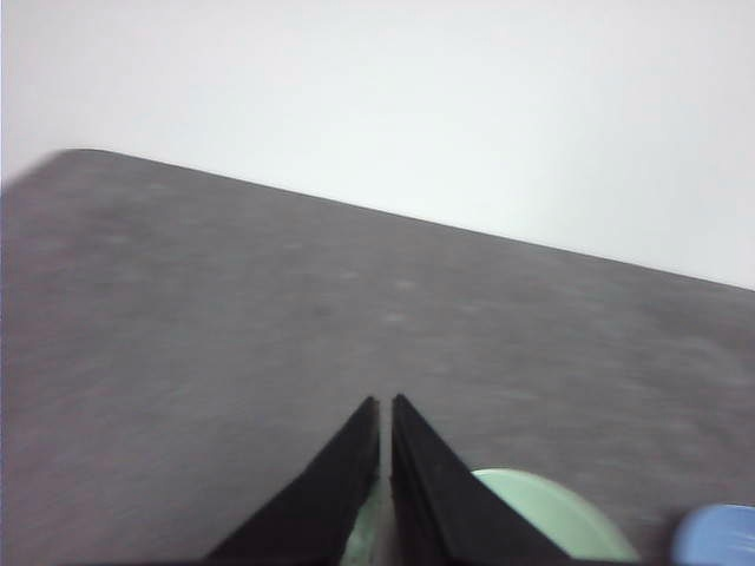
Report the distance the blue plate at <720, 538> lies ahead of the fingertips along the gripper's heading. 20.6 cm along the approach axis.
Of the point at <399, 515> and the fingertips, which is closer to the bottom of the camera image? The point at <399, 515> is nearer the bottom of the camera image than the fingertips.
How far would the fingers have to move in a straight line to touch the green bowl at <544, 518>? 26.0 cm in a straight line.
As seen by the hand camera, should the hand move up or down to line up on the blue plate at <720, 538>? That's a move down.
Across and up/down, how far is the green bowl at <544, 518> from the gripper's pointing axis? Move the gripper 9.7 cm right and 18.3 cm down.
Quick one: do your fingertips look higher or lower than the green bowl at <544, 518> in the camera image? The fingertips are higher in the camera image.
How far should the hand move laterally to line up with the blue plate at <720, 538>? About 25.0 cm right, I think.
